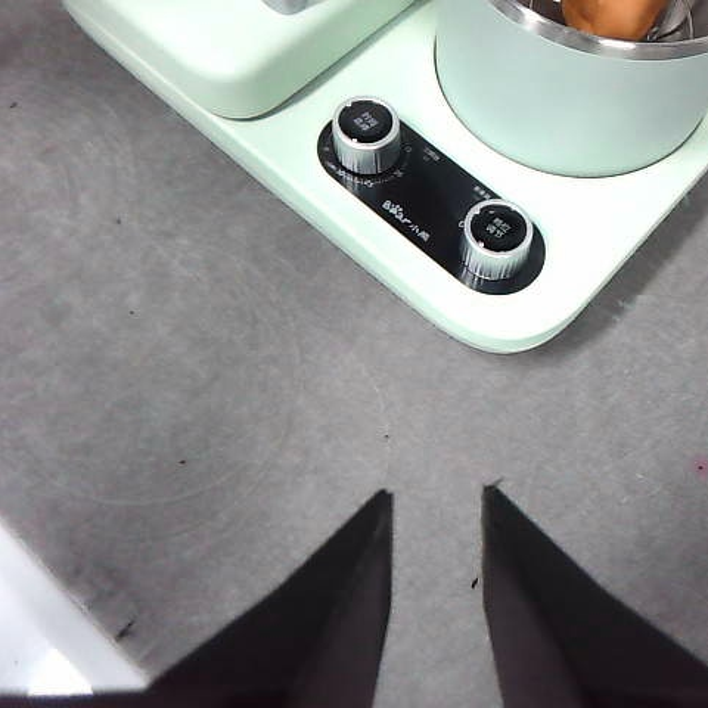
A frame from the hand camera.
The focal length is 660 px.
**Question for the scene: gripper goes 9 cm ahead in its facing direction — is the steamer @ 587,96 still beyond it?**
yes

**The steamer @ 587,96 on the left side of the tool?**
no

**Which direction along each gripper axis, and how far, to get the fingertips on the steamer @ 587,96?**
right by 6.7 cm; up by 7.1 cm; forward by 21.1 cm

